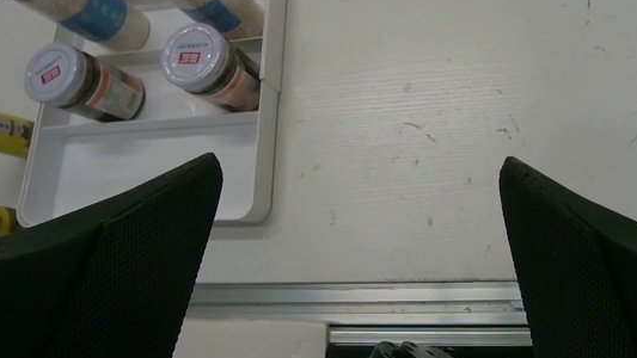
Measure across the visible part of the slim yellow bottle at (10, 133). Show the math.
Physical size ≈ 3.9 cm
Edges: (7, 153), (14, 118)
Size in pixels = √((14 − 7)² + (153 − 118)²) = 36 px
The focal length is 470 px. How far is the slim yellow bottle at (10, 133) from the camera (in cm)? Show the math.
Distance = focal length × physical size ÷ size in pixels = 470 × 3.9 ÷ 36 = 50.9 cm
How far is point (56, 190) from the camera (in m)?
0.52
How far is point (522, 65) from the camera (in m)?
0.44
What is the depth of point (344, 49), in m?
0.49
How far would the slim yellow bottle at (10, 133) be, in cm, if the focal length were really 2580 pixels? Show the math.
Distance = focal length × physical size ÷ size in pixels = 2580 × 3.9 ÷ 36 = 279.5 cm
